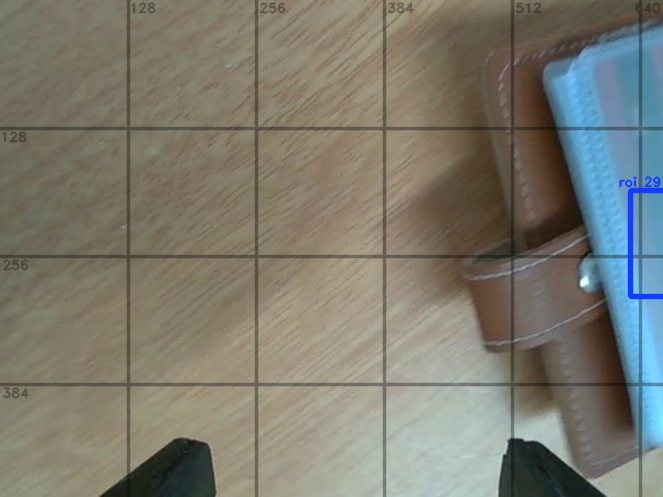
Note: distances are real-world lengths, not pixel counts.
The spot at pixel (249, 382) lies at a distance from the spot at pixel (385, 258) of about 2 in.
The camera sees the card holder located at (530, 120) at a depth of 5 in.
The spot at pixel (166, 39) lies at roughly 5 in from the camera.
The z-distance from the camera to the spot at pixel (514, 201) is 5 in.
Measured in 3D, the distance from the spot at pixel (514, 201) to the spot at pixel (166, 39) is 3 in.
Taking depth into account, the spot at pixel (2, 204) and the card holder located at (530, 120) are 5 in apart.
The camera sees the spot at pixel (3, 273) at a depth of 5 in.
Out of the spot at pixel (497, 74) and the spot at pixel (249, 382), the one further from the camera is the spot at pixel (249, 382).
